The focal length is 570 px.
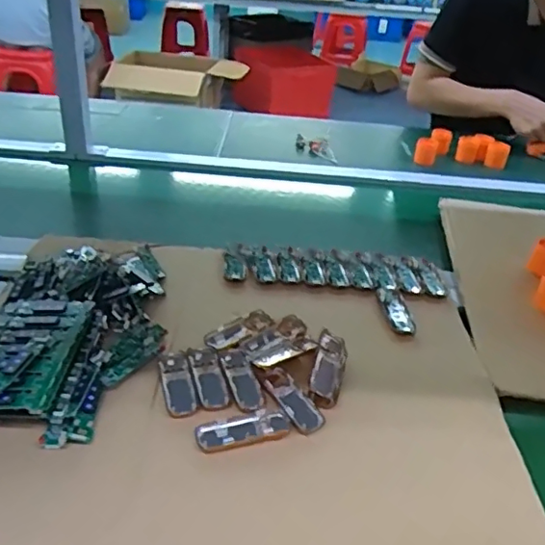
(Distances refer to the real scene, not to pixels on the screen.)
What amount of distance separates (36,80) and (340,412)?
2400 mm

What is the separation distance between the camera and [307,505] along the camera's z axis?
0.441 metres

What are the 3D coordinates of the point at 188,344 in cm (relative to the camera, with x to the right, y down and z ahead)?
(-8.7, 7.4, 59.2)

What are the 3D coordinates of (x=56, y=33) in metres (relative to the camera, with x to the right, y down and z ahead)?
(-0.346, -0.383, 0.914)

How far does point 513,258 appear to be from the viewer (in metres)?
0.829

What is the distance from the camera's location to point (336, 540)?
418 millimetres

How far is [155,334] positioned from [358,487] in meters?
0.263

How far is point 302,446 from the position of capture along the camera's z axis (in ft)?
1.612

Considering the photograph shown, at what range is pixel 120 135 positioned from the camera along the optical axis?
1194mm

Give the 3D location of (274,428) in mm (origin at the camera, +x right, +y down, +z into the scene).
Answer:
(2, 138, 503)

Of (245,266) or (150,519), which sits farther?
(245,266)

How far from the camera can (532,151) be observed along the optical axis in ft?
3.780

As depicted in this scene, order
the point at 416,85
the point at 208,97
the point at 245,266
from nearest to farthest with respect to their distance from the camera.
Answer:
1. the point at 245,266
2. the point at 416,85
3. the point at 208,97

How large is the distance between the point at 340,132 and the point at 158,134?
1.471 feet

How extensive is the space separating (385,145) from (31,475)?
107.8 cm

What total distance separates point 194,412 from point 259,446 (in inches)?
2.77

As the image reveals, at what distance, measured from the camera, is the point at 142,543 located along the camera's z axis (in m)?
0.416

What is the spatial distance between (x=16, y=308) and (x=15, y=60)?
6.770ft

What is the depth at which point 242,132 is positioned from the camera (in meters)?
1.156

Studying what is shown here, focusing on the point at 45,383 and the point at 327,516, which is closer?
the point at 327,516

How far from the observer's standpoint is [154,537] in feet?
1.379

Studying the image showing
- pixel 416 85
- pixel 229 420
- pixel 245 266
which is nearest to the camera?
pixel 229 420

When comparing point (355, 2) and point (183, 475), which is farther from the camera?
point (355, 2)
